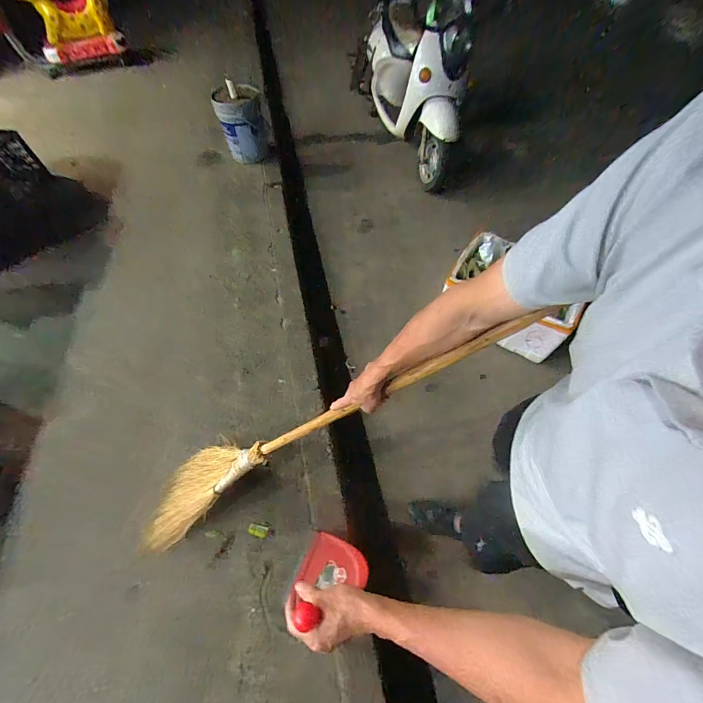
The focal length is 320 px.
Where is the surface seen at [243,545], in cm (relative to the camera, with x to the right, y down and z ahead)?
(-37.9, 68.1, 113.2)

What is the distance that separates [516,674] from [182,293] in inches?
73.47

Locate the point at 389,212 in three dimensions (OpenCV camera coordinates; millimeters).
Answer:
(218, -793, 1842)

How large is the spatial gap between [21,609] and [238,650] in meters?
0.726

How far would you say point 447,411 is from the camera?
1538 millimetres

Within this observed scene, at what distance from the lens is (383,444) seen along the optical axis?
1.484 meters

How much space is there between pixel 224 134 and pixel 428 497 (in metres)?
2.427

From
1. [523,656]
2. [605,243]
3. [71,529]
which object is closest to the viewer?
[605,243]

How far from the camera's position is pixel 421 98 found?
1839 mm

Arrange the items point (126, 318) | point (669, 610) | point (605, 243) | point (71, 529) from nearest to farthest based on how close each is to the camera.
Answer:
point (669, 610), point (605, 243), point (71, 529), point (126, 318)

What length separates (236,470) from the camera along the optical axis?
1.022 m

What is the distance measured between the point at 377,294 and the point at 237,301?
1.022m

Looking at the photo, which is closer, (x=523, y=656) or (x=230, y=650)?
(x=523, y=656)

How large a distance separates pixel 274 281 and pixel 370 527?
131.9 centimetres

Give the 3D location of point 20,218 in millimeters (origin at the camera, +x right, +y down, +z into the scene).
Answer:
(-1684, -676, 1638)

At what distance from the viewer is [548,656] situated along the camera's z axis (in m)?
0.327

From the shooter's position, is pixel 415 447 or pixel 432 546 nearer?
pixel 432 546

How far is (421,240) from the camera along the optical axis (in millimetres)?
2042

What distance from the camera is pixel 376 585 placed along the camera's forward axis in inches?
48.04

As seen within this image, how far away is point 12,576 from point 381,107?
281.0 centimetres

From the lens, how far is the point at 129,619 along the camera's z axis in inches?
40.76

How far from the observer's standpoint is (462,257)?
62.61 inches

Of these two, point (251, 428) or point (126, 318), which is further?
point (126, 318)
